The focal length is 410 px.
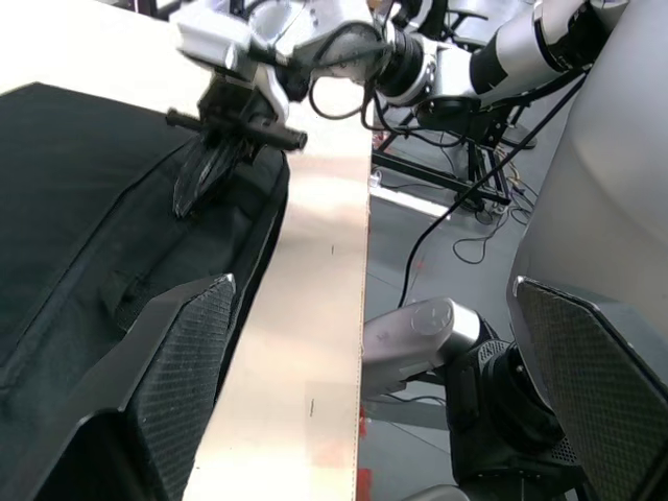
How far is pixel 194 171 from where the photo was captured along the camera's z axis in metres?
0.323

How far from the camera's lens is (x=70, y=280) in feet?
0.806

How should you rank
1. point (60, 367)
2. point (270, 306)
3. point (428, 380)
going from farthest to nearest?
point (428, 380)
point (270, 306)
point (60, 367)

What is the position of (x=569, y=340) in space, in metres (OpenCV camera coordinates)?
(0.047, 0.018, 0.081)

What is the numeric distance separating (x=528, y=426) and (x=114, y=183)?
16.49 inches

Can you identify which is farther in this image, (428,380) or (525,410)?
(428,380)

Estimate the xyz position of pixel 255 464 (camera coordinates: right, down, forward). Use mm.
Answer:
(-43, 120, 229)

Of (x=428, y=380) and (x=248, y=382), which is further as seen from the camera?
(x=428, y=380)

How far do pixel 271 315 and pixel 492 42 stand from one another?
13.54 inches

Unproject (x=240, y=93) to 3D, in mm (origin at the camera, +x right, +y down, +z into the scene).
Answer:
(-72, -122, 321)

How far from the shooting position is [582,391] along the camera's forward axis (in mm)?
76

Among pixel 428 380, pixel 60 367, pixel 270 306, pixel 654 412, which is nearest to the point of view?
pixel 654 412

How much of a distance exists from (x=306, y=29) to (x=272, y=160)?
12.5cm

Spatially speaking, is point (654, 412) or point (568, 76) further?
point (568, 76)

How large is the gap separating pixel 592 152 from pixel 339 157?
272 millimetres

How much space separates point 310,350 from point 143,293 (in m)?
0.116

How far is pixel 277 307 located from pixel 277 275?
33 mm

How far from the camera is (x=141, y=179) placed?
0.320 meters

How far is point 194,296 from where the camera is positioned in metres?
0.081

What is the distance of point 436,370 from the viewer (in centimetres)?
54.3

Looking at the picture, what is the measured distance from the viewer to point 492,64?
1.322 feet

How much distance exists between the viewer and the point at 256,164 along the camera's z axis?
1.240 feet

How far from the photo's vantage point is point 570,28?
0.344 m
